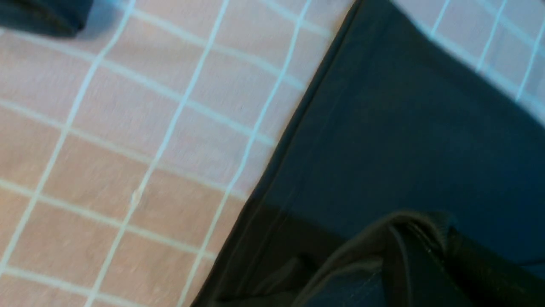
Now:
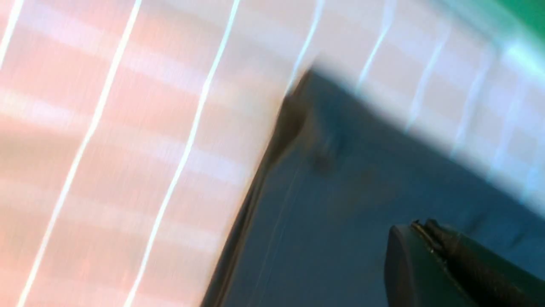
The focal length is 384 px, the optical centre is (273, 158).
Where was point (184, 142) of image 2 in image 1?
[279, 66]
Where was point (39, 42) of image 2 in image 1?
out of view
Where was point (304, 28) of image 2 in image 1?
out of view
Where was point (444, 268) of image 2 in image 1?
on the gripper
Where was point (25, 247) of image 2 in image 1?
[153, 137]
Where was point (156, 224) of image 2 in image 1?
[253, 134]
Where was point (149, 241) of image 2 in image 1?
[247, 147]
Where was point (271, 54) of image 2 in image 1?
out of view
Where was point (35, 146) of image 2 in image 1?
[168, 53]
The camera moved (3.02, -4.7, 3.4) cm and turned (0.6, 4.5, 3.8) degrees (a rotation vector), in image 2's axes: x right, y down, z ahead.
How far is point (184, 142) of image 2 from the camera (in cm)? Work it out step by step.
Match in image 1: (279, 66)
Lens distortion: small
Without the rotation = (279, 66) rotated by (-0.6, -4.5, -3.8) degrees = (243, 71)
Disparity in y = 71 - 142 = -71 px
Pixels from centre = 71 - 158 = -87 px
Depth = (focal length * move down - pixels from centre * move ahead) / disparity = (384 * (-4.7) - (-87) * 3.4) / (-71) = (-1804.8 - (-295.8)) / (-71) = -1509 / (-71) = 21.3 cm
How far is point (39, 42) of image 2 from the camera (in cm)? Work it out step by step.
Match in image 1: out of view, so can't triangulate
Depth: about 17.8 cm
